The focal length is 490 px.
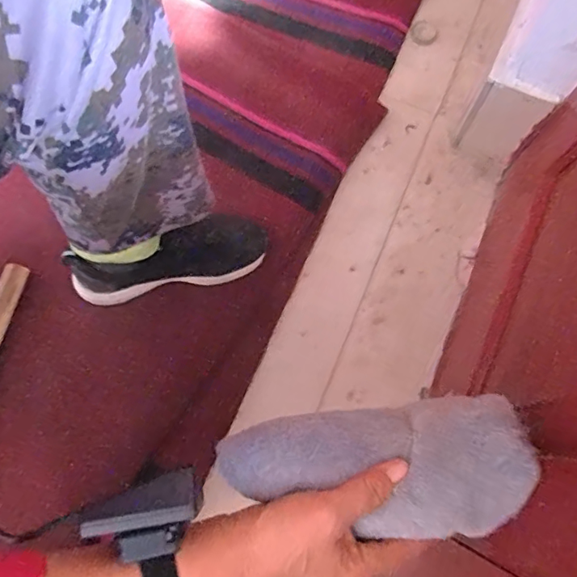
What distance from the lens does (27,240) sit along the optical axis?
71.9cm

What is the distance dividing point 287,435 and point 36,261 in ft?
1.79

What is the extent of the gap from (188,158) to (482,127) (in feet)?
1.62

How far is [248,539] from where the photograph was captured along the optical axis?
0.31 meters

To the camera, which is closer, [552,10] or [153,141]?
[153,141]

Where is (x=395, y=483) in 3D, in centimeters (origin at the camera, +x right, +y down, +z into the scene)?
(7.0, 12.8, 32.3)

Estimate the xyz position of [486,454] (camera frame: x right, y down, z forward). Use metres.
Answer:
(0.127, 0.106, 0.314)

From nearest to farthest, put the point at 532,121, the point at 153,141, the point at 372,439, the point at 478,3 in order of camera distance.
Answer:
the point at 372,439 < the point at 153,141 < the point at 532,121 < the point at 478,3

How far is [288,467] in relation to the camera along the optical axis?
334 mm

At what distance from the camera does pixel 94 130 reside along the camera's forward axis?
1.111 feet

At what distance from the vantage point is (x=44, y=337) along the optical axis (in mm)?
713

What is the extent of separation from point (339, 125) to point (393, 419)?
0.55 m

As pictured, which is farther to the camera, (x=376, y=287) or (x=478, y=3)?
(x=478, y=3)

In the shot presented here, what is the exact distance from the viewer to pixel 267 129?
781mm

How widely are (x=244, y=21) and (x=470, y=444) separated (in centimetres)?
78.7

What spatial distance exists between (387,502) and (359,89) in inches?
27.14

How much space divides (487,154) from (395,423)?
0.58 m

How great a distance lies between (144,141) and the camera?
40.1 cm

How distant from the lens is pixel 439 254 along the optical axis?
747mm

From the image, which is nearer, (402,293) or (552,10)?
(402,293)

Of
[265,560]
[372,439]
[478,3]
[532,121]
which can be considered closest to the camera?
[265,560]

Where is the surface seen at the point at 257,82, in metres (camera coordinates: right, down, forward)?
(-0.051, -0.338, 0.803)

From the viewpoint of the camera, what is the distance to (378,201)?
0.78 m
